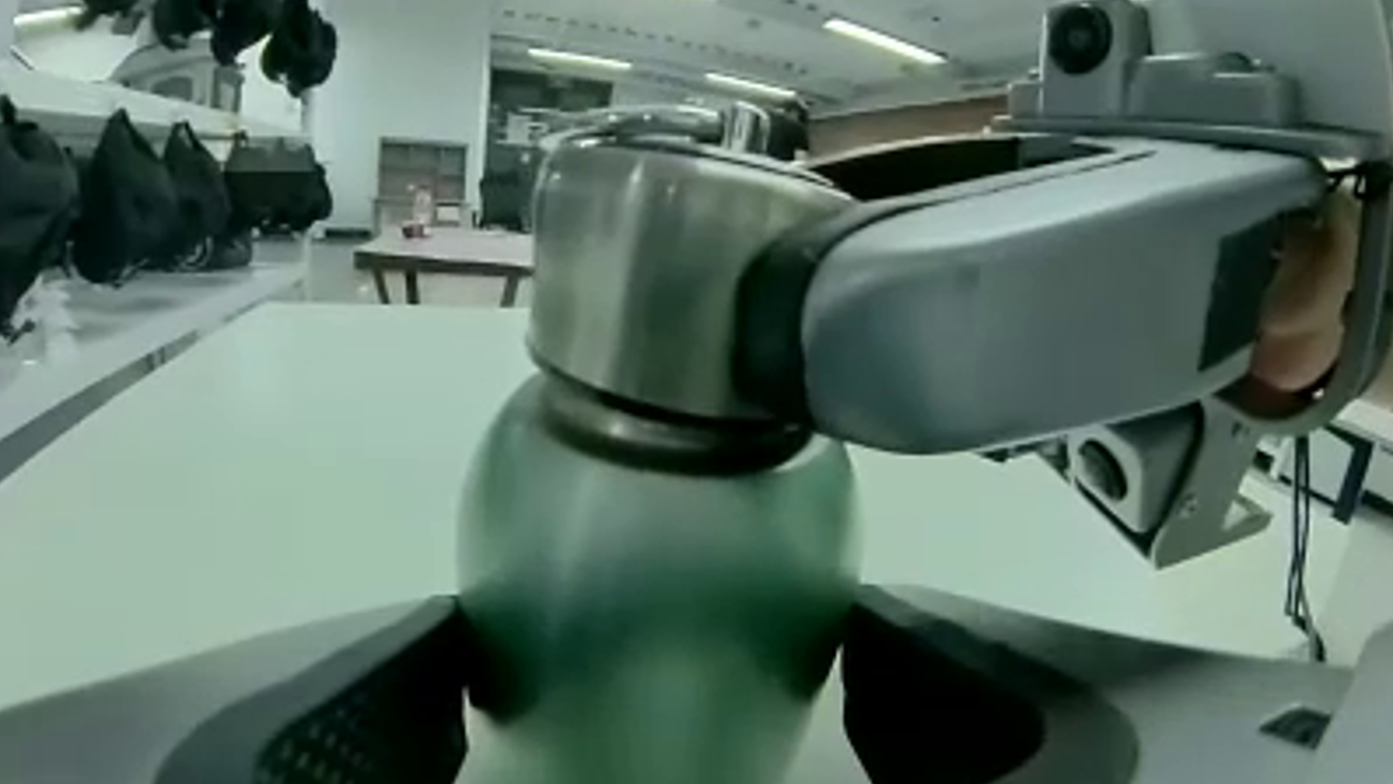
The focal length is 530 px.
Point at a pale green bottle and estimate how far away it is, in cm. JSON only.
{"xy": [656, 659], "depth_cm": 7.7}
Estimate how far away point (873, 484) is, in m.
0.270
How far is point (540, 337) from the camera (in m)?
0.082
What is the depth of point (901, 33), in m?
4.252
